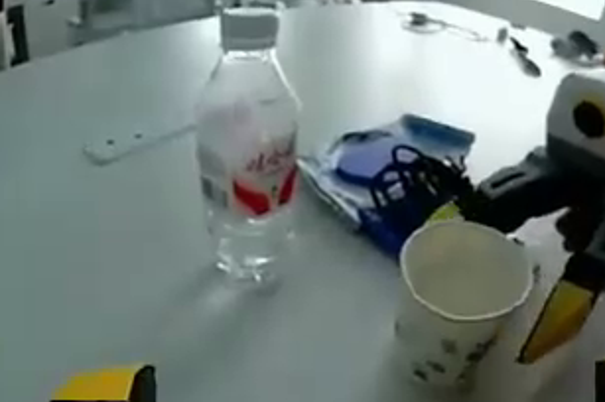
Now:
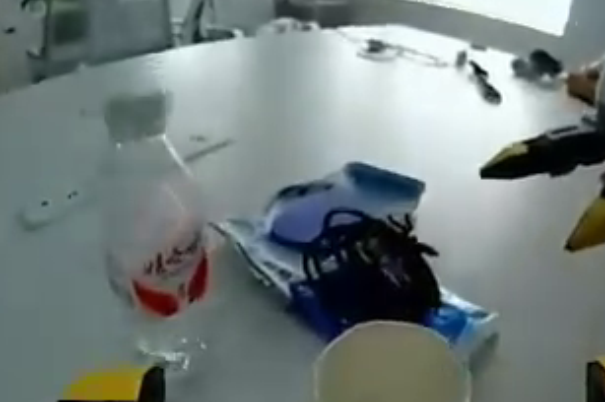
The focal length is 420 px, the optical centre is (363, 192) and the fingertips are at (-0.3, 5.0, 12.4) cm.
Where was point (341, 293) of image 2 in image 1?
[408, 218]
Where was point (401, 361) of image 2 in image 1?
[472, 255]
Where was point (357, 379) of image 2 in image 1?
[438, 259]
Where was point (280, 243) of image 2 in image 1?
[345, 178]
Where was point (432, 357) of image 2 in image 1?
[500, 251]
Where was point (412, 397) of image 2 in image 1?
[484, 276]
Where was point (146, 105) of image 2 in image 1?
[258, 21]
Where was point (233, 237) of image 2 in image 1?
[304, 169]
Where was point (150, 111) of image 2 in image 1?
[263, 26]
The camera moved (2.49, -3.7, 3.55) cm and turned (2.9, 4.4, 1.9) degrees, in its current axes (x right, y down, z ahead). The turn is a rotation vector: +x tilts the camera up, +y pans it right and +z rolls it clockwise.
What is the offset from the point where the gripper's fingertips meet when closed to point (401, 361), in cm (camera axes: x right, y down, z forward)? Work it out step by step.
Match in image 1: (472, 255)
Lens distortion: too large to triangulate
Depth ≈ 19.3 cm
Right of the camera ≈ 1.8 cm
Down from the camera ≈ 8.3 cm
Offset = (right, down, depth) - fingertips = (1.8, 8.3, 19.3) - (-0.3, 5.0, 12.4) = (2.1, 3.3, 6.9) cm
Between the fingers? no
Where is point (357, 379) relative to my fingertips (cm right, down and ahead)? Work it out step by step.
Match in image 1: (438, 259)
Lens distortion: too large to triangulate
Depth ≈ 19.4 cm
Right of the camera ≈ -0.3 cm
Down from the camera ≈ 9.3 cm
Offset = (right, down, depth) - fingertips = (-0.3, 9.3, 19.4) - (-0.3, 5.0, 12.4) = (0.0, 4.3, 7.0) cm
Between the fingers? no
